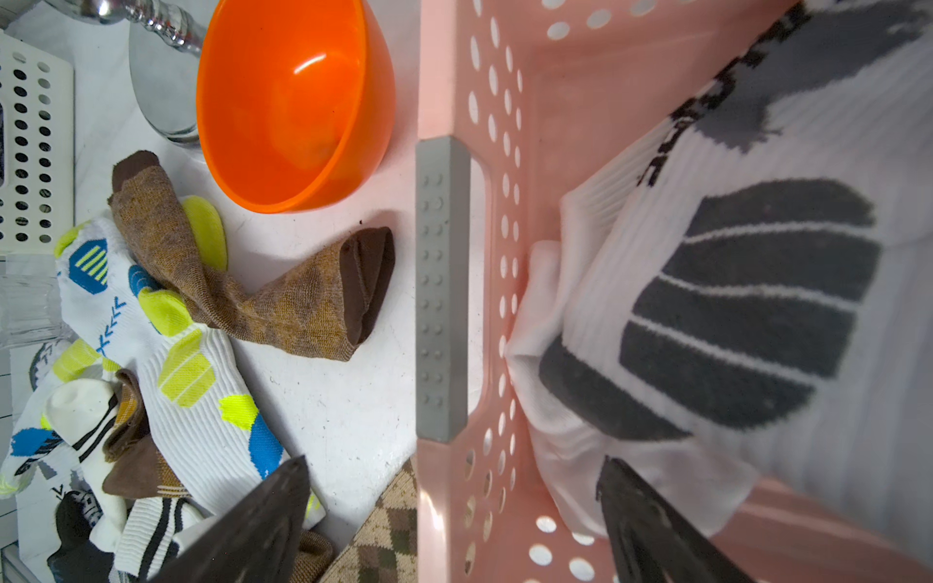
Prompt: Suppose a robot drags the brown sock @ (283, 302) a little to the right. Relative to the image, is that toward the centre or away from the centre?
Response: Toward the centre

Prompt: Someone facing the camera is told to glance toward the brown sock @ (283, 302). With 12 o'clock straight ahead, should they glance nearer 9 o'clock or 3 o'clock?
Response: 3 o'clock

